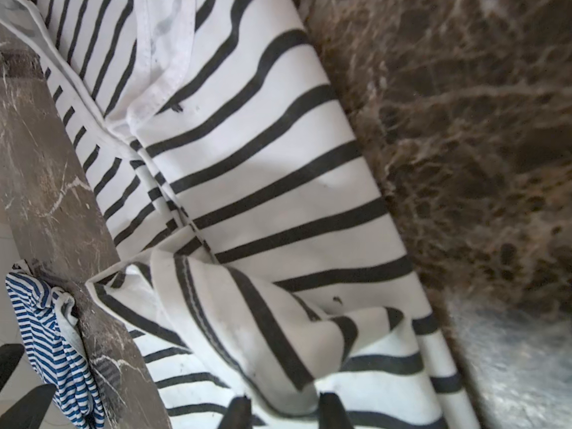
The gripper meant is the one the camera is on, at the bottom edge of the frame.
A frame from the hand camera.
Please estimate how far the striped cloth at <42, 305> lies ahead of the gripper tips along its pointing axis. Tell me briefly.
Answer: 9.3 in in the pointing direction.
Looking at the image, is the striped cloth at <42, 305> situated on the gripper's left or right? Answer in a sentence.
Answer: I'd say left.
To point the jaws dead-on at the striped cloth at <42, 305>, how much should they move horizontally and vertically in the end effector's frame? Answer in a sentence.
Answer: You'd move 10.8 in left and 6.3 in down.
